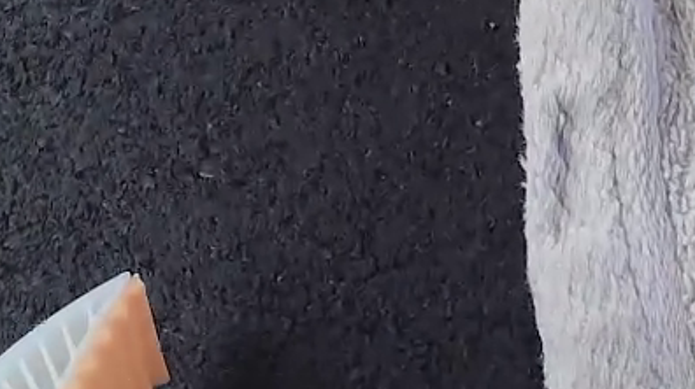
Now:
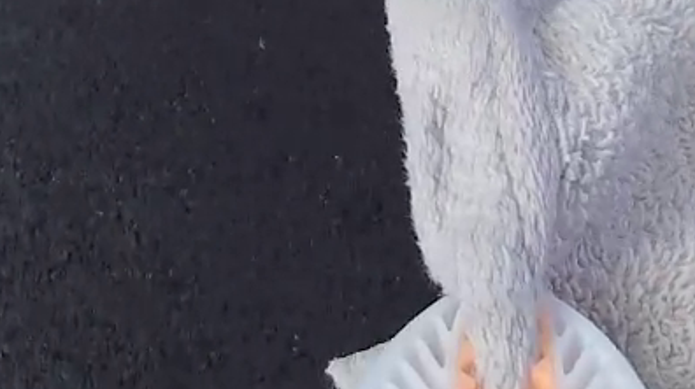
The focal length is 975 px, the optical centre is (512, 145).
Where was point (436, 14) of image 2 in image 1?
moved
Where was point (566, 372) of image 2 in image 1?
out of view
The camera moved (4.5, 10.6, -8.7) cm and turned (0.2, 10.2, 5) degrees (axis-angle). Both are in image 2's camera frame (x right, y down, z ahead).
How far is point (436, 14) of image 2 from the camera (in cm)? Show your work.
Same point in image 1: it moved, so can't triangulate
Depth ≈ 12.9 cm
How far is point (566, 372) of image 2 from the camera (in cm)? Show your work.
Same point in image 1: out of view, so can't triangulate
Depth ≈ 10.9 cm
